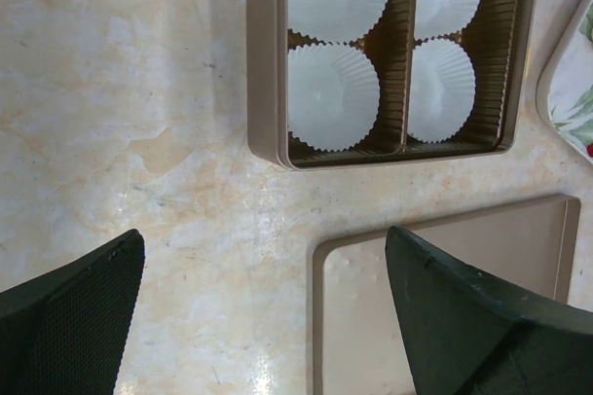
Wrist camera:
Input: Would turning the camera right swing it toward or away from the leaf-print tray seen at [586, 110]?
Output: Toward
Input: To spot the brown box seen at [491, 38] near the beginning of an edge-to-edge sweep of the photo, should the sweep begin at the left or right edge?
Output: Right
